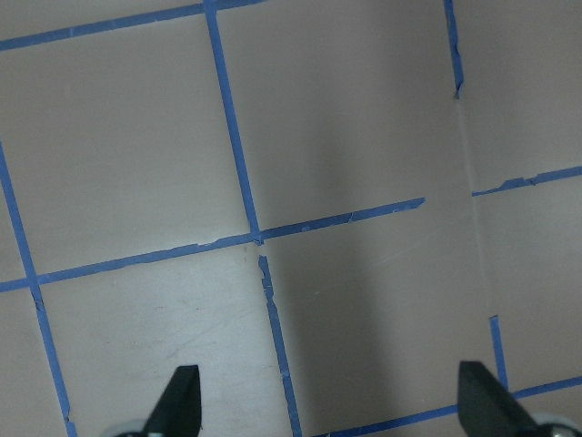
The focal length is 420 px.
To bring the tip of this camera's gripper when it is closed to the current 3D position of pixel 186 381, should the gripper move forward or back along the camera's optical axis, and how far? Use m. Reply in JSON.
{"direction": "back", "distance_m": 0.029}

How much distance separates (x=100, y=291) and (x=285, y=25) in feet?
1.115

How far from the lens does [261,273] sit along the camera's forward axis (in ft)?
1.498

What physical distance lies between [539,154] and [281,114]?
28.5cm

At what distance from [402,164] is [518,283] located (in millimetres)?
189

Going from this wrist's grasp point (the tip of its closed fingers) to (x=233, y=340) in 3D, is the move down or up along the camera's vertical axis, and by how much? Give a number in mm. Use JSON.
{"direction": "down", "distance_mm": 74}

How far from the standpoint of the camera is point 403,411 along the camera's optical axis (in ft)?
1.568

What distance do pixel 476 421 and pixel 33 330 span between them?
46.6 centimetres

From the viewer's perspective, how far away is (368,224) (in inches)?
18.02

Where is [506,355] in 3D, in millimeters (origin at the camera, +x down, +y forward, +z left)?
(154, 479, -243)

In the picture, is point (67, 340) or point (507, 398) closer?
point (507, 398)

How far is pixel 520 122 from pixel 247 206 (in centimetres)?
30.9

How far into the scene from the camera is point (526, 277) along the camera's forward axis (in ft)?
1.549

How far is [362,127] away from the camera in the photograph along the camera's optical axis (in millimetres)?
448

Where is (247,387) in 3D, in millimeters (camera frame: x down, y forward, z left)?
(185, 467, 51)

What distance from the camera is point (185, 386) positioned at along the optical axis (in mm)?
129

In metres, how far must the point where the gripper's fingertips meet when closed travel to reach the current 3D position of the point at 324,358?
0.323

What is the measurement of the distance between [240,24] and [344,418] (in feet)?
1.446

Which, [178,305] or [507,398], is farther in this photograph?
[178,305]

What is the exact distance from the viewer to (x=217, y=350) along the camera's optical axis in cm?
46.1

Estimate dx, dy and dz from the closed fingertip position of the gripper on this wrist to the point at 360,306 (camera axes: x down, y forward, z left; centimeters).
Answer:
(3.7, 30.5, -6.1)

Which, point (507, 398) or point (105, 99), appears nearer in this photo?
point (507, 398)

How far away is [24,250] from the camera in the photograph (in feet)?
1.450

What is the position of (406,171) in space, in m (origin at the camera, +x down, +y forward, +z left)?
(-0.052, 0.455, -0.122)

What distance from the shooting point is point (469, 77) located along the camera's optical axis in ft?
1.474
